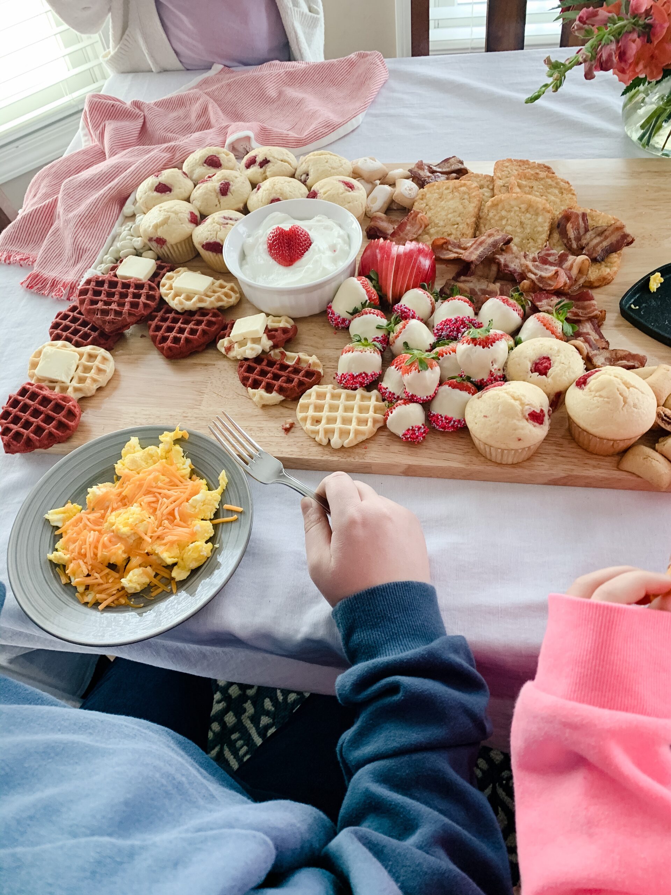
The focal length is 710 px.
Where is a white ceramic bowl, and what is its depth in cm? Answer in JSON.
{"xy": [293, 293], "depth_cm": 70.6}
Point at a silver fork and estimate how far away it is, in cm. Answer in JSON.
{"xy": [256, 457], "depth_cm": 62.1}
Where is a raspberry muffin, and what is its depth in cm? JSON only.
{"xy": [609, 410], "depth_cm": 56.7}
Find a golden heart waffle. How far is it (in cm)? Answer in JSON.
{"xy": [340, 414], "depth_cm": 64.1}
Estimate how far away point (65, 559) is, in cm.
56.0
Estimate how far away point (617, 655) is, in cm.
41.2
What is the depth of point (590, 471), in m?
0.591
